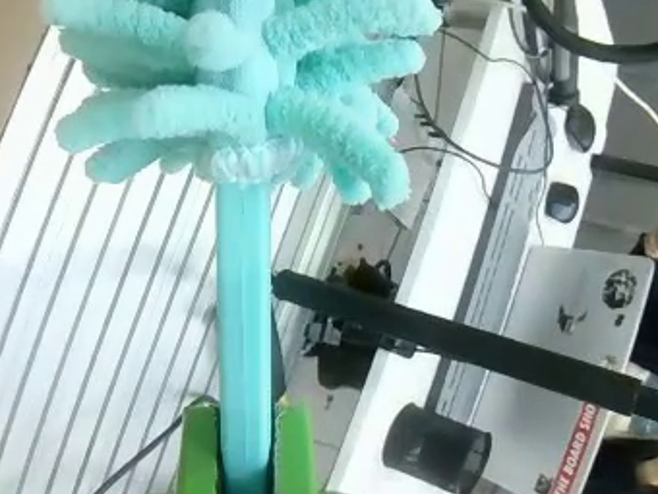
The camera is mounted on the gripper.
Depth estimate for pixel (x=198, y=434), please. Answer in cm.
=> 14.0 centimetres.
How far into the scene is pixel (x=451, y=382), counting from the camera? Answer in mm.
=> 842 millimetres.
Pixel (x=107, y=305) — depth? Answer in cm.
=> 53.7 centimetres.
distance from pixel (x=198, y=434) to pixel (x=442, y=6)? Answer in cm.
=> 75.0 centimetres.
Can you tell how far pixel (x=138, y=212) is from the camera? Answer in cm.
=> 54.3 centimetres.
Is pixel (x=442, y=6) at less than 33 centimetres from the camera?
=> No.
